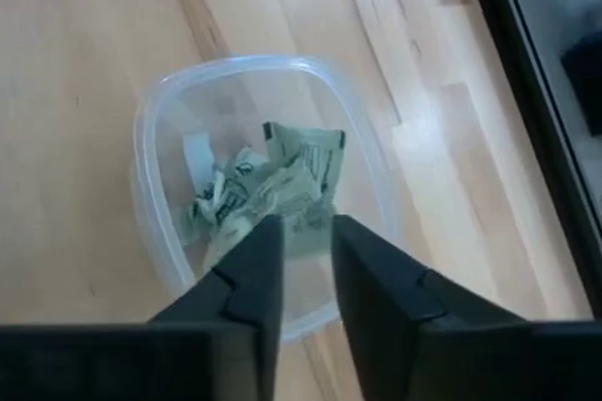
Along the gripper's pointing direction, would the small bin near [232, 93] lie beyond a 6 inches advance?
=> nope
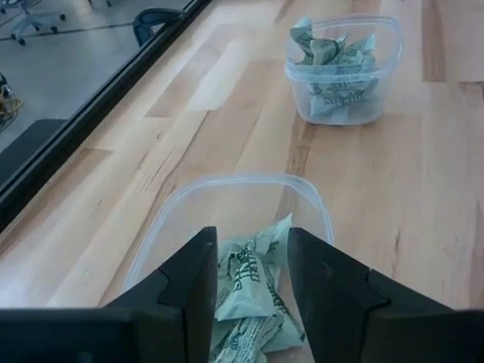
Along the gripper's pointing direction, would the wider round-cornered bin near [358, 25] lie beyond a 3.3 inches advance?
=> yep
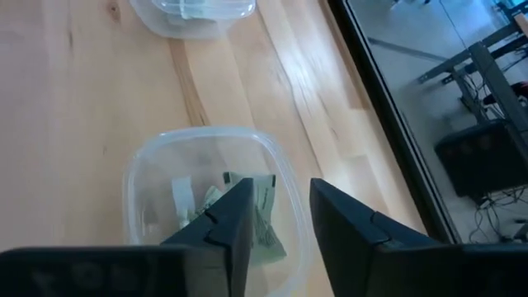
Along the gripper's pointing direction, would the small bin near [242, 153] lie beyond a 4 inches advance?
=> nope
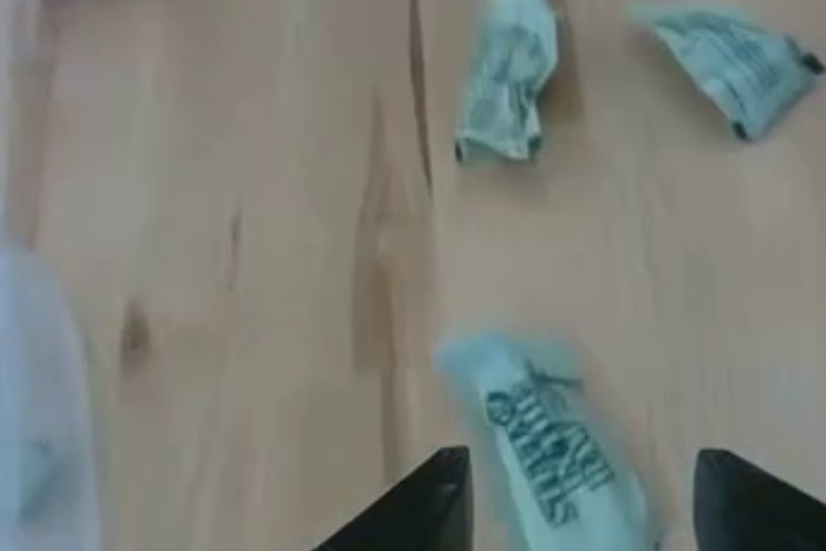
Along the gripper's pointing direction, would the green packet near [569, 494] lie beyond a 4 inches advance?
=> nope
